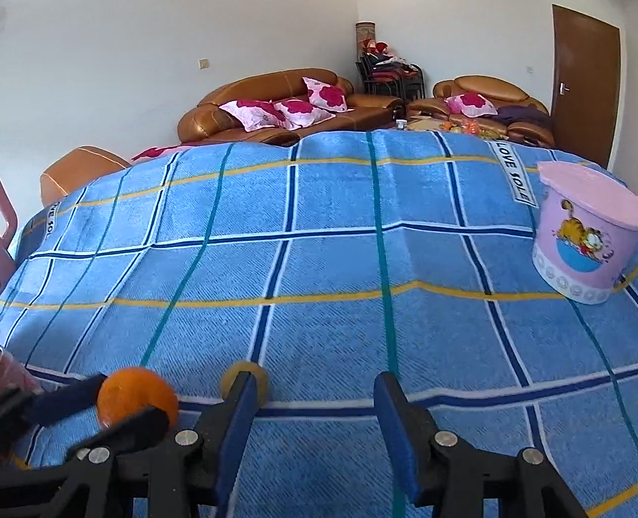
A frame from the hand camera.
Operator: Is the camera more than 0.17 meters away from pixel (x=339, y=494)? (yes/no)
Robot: No.
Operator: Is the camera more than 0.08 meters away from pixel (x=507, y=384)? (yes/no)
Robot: Yes.
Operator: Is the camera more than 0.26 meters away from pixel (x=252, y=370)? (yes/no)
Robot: No.
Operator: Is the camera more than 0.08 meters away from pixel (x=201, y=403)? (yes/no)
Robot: Yes.
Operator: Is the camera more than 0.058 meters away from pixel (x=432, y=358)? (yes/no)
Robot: Yes.
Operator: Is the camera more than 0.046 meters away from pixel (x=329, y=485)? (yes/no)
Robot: Yes.
